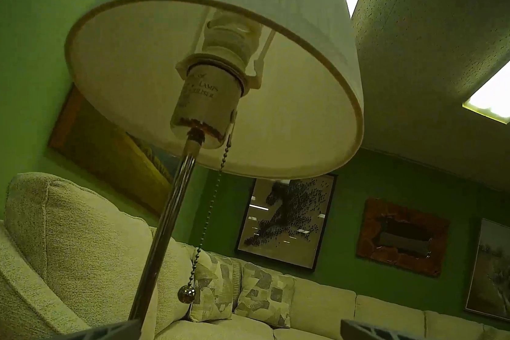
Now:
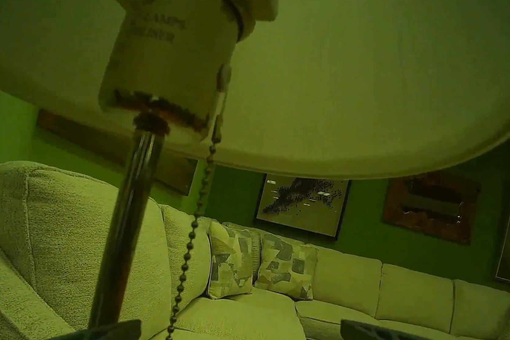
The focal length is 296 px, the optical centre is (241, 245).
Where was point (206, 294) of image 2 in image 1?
[188, 317]
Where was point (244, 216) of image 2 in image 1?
[226, 247]
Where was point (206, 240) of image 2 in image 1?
[190, 265]
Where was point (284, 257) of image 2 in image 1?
[263, 285]
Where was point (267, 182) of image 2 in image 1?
[249, 218]
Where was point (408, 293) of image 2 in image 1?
[381, 323]
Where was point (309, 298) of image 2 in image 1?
[286, 325]
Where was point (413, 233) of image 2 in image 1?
[385, 266]
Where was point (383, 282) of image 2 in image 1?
[357, 312]
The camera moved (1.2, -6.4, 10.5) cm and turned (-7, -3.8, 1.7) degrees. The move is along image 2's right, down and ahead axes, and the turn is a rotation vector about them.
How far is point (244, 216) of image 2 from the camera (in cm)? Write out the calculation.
Match in image 1: (226, 247)
Lens distortion: small
With the camera's turn undone = (226, 247) rotated by (7, 3.8, -1.7) degrees = (245, 211)
Shift in y = 211 − 216 = -5 px, too small to triangulate
Estimated depth ≈ 271.1 cm
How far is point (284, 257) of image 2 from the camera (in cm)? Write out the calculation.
Match in image 1: (263, 285)
Lens distortion: small
With the camera's turn undone = (263, 285) rotated by (7, 3.8, -1.7) degrees = (283, 248)
Shift in y = 248 − 257 = -9 px, too small to triangulate
Estimated depth ≈ 217.0 cm
